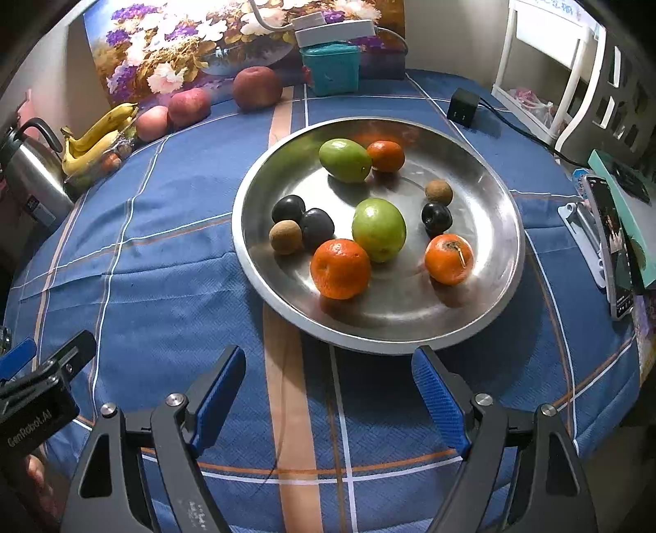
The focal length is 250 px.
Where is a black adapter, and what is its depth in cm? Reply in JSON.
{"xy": [463, 104], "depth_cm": 23.3}
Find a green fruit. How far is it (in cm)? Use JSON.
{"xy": [379, 224], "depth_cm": 15.6}
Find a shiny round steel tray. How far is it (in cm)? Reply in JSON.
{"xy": [404, 311], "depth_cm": 16.4}
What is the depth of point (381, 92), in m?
0.303
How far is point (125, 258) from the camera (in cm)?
20.9
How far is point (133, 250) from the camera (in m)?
0.211
